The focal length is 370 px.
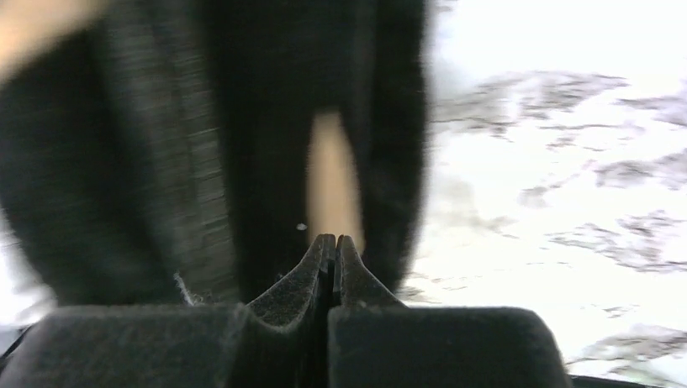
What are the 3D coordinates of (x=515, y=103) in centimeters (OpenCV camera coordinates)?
(10.2, -5.4, 21.4)

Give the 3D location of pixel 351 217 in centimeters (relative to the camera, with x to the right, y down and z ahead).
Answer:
(0.6, 1.7, 26.3)

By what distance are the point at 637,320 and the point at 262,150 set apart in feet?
0.90

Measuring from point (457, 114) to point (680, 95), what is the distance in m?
0.11

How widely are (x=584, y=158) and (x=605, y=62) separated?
53 millimetres

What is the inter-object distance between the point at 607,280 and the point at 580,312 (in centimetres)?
3.1

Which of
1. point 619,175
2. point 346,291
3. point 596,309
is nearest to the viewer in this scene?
point 346,291

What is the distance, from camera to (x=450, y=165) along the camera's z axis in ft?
0.79

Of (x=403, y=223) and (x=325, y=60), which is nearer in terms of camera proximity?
(x=325, y=60)

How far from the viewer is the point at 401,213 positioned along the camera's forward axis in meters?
0.26

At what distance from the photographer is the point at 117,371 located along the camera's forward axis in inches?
1.22

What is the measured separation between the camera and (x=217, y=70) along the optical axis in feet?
0.78

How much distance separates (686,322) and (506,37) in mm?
210

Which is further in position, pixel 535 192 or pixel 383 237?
pixel 383 237

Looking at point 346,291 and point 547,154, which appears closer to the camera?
point 346,291

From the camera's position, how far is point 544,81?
20.4 cm

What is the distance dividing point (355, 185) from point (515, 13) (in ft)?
0.46

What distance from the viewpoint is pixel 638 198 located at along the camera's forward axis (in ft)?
0.68

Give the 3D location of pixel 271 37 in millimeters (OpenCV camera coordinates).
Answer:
(-45, -98, 229)

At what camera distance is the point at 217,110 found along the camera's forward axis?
0.804ft

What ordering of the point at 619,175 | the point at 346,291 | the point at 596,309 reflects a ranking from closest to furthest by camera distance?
the point at 346,291 < the point at 619,175 < the point at 596,309

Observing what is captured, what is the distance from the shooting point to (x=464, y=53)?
21.4 centimetres

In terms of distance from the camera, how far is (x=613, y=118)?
19.8cm
